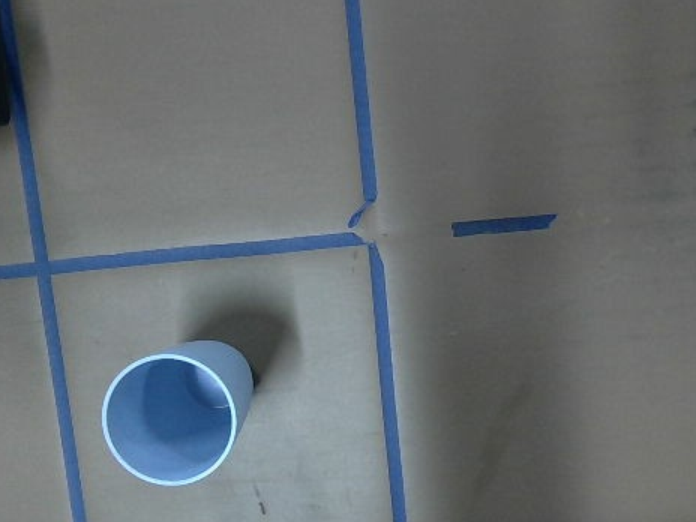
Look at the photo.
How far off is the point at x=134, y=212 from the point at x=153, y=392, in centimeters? 12.9 cm
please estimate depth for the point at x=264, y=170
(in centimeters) The depth is 49.8 cm.
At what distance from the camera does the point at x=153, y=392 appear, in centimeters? Roughly 47.3 cm.
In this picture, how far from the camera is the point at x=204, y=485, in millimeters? Its depth is about 524 mm.
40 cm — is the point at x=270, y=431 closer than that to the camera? No
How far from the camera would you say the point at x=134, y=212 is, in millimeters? I'd say 508 mm.
